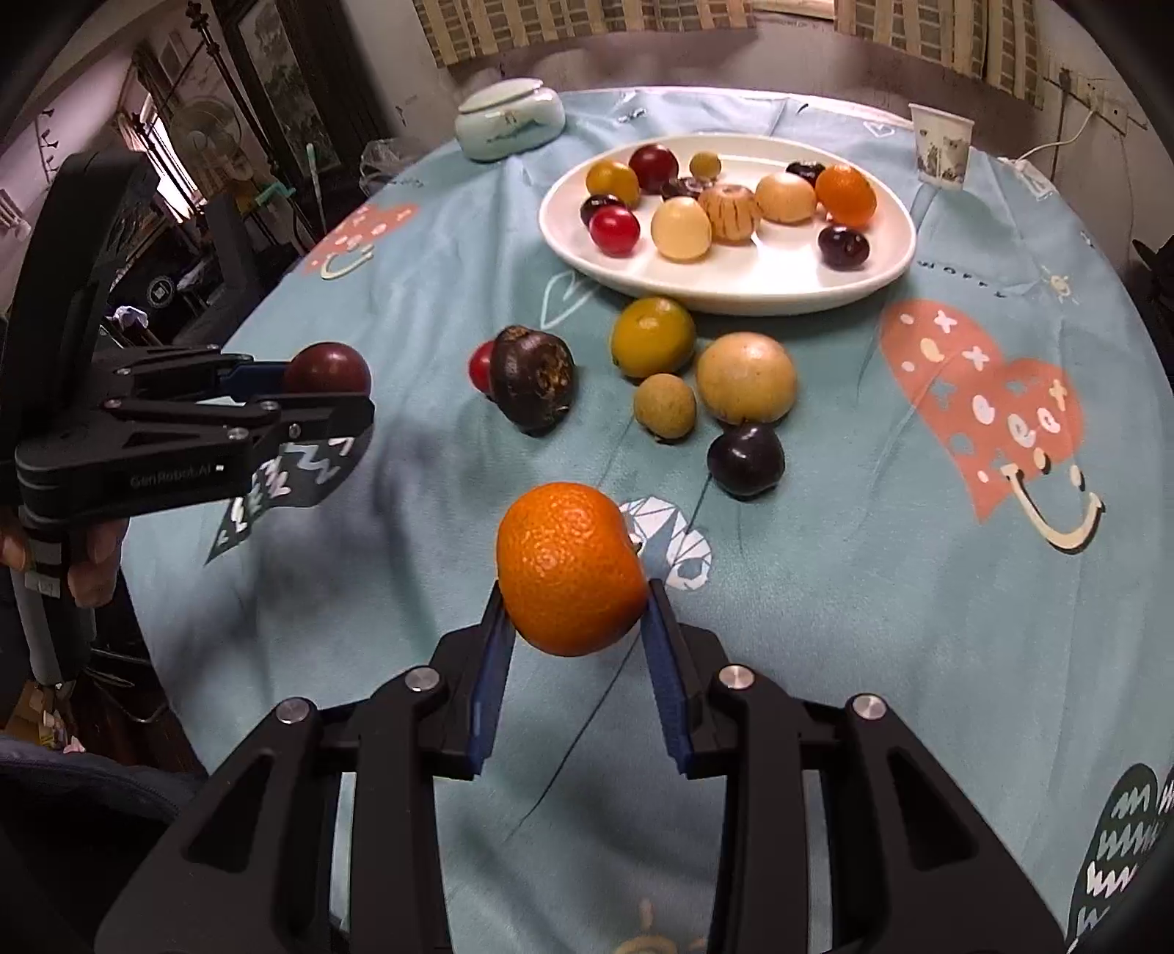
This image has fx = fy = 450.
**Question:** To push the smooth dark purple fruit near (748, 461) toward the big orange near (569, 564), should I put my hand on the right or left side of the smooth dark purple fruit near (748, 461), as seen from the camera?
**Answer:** right

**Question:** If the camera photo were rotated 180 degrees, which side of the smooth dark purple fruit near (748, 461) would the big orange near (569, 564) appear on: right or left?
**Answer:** right

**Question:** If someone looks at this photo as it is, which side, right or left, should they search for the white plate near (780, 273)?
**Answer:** right

